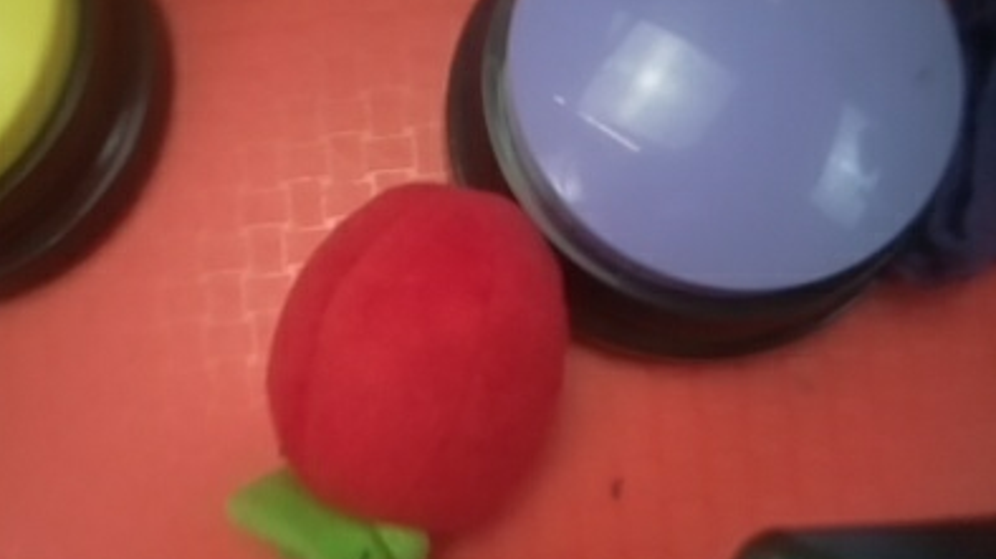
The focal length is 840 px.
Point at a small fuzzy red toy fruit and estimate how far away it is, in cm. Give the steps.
Position in the image: (418, 347)
Edge pixels: (335, 510), (511, 202)
Size in pixels = √((511 - 335)² + (510 - 202)²) = 355 px
True size ≈ 5.4 cm
Distance from the camera = focal length · true size / size in pixels = 840 · 5.4 / 355 = 12.8 cm
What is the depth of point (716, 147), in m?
0.12
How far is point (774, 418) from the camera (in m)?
0.15
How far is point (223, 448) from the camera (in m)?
0.16
